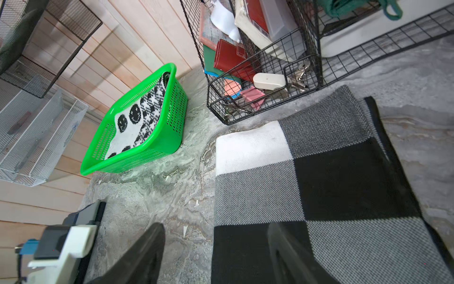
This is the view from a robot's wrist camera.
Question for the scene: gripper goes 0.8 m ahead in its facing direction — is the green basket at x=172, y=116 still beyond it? no
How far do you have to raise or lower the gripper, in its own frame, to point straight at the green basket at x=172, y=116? Go 38 mm down.
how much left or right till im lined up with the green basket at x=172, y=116 Should be 120 mm to the left.
